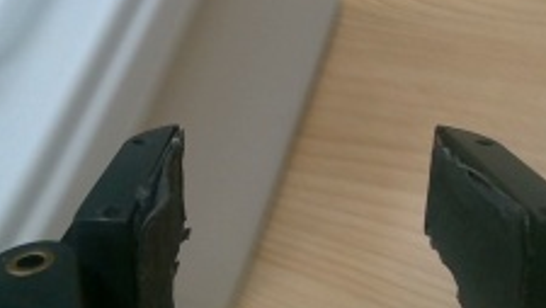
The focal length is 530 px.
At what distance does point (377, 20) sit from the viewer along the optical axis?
0.314 metres

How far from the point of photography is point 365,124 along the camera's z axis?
0.939ft

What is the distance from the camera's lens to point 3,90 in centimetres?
21.5

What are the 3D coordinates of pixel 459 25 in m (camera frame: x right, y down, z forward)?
(0.100, -0.069, 0.281)

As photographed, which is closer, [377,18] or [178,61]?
[178,61]

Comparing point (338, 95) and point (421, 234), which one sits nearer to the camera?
point (421, 234)

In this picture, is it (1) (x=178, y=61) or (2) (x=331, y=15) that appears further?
(2) (x=331, y=15)

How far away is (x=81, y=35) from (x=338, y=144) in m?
0.148

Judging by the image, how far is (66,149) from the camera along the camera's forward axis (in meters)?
0.187

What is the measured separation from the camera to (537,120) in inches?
9.37

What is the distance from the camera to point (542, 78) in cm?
24.5

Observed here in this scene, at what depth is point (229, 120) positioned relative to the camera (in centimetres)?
25.8

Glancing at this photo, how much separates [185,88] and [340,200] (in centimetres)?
10.0

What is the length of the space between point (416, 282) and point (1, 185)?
0.568ft

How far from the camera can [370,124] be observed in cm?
28.5

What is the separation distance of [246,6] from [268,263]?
0.133 meters

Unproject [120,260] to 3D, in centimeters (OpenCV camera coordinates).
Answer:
(-2.1, 1.5, 7.2)

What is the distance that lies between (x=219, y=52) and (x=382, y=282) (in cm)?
13.0

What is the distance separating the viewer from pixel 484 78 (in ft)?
0.856

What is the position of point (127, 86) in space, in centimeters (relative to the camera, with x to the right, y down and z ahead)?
(-5.5, -2.6, 19.8)
